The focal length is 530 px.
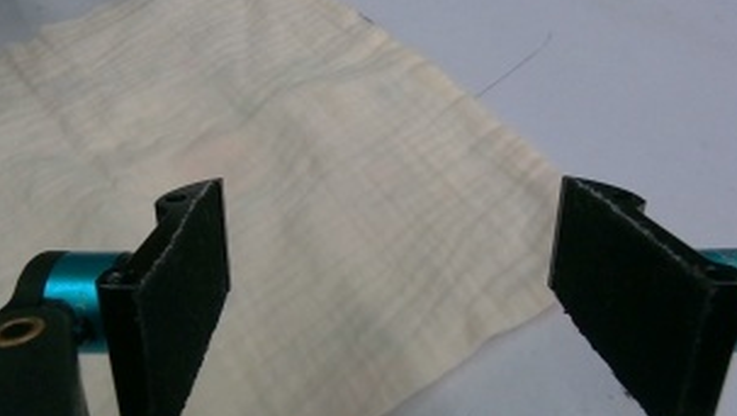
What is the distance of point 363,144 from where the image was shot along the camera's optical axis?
0.775 feet

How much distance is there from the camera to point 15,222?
217mm

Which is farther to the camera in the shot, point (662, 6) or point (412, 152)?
point (662, 6)

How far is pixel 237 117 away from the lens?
0.25m

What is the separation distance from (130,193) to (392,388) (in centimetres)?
13.8

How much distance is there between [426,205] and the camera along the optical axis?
217mm

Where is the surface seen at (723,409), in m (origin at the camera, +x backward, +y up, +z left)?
(-0.172, -0.062, -0.110)

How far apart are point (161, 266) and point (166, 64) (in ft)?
0.75

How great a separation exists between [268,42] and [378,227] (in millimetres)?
131

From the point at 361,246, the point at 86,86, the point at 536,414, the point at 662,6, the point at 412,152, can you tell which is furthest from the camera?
the point at 662,6

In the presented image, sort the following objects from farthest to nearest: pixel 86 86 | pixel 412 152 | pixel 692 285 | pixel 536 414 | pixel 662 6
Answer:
1. pixel 662 6
2. pixel 86 86
3. pixel 412 152
4. pixel 536 414
5. pixel 692 285

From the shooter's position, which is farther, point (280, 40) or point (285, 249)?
point (280, 40)

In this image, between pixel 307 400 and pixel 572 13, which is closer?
pixel 307 400

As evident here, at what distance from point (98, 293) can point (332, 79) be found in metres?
0.21

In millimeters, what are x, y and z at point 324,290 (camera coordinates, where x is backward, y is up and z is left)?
(-196, -31, 17)

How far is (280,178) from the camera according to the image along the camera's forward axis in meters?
0.23

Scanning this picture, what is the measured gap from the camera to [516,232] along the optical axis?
0.21 m

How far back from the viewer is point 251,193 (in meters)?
0.22

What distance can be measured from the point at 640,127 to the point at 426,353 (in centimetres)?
14.2

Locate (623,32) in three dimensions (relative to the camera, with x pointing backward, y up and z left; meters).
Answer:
(-0.275, 0.090, -0.130)

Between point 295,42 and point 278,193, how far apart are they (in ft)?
0.33

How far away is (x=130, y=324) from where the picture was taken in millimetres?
67

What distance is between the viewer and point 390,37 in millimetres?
279
